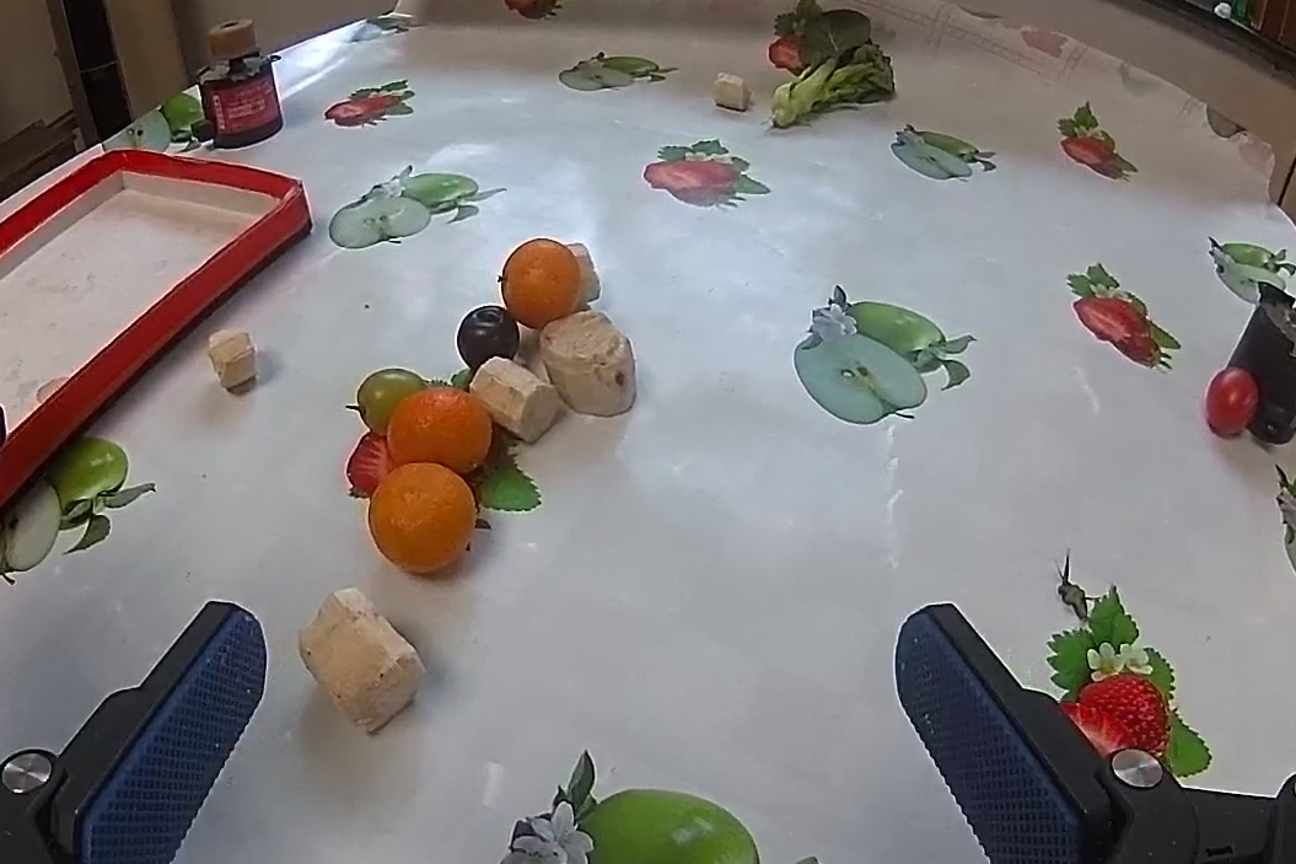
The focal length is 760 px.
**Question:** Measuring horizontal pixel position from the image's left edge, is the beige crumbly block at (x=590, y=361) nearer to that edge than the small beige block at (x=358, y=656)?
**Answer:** no

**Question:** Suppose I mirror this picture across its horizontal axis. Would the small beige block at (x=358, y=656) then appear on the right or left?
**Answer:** left

